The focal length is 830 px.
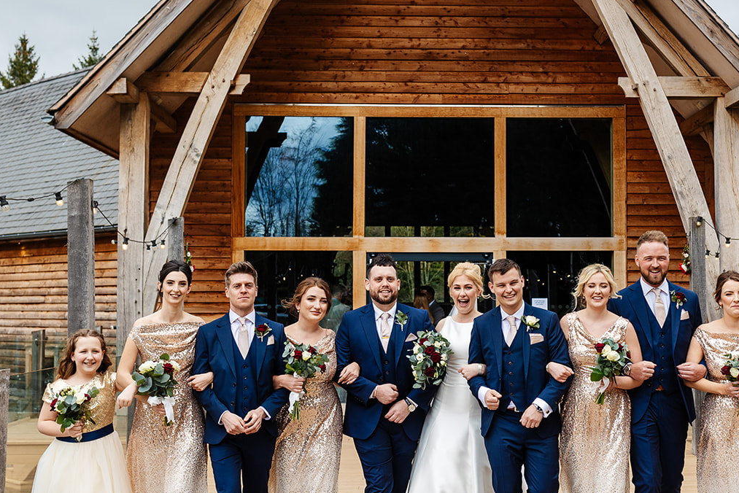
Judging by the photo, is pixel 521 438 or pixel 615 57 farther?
pixel 615 57

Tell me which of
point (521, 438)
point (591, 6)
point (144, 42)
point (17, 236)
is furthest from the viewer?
point (17, 236)

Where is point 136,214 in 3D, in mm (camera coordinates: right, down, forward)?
(-2228, -310, 8215)

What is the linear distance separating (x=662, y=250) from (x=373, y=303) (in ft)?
5.31

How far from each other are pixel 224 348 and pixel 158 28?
4.47 metres

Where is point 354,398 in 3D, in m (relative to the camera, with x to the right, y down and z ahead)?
(-0.08, 0.83, 4.55)

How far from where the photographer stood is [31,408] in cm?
563

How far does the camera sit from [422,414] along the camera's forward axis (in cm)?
457

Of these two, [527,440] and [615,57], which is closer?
[527,440]

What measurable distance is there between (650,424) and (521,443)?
2.30ft

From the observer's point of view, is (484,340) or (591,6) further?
(591,6)

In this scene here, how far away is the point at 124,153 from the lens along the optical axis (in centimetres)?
844

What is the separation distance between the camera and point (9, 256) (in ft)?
53.4

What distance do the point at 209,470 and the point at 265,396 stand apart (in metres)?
3.40

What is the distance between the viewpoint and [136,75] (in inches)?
326

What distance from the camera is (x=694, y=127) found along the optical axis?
947 centimetres

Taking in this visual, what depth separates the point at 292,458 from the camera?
459 cm

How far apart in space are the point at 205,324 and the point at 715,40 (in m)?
5.61

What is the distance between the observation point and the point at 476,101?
993cm

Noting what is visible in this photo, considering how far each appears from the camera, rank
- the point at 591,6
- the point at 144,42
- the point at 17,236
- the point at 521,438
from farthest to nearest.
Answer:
the point at 17,236, the point at 591,6, the point at 144,42, the point at 521,438

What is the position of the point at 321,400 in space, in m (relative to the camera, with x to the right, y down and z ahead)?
(-0.26, 0.84, 4.57)

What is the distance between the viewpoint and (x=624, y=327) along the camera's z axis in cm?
428

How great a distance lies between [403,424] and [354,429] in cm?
26
